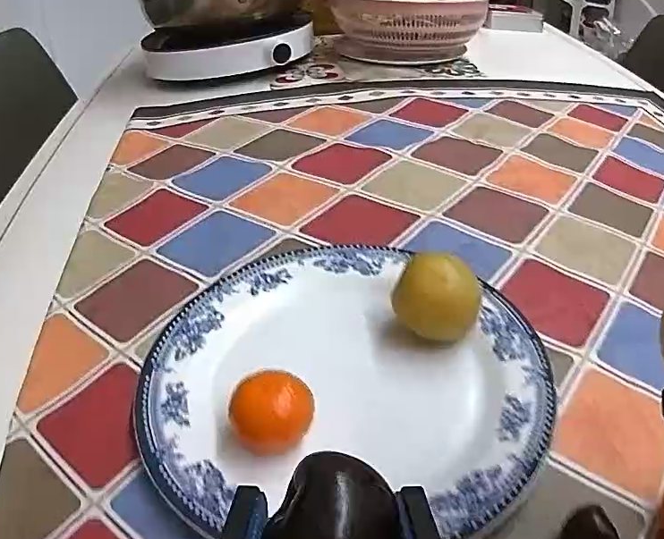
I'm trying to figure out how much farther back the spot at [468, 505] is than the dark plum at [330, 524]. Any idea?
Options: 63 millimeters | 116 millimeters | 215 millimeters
116 millimeters
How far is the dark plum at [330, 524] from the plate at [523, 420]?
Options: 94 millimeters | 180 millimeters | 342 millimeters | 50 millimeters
180 millimeters
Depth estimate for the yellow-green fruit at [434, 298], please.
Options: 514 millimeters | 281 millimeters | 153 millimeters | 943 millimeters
281 millimeters
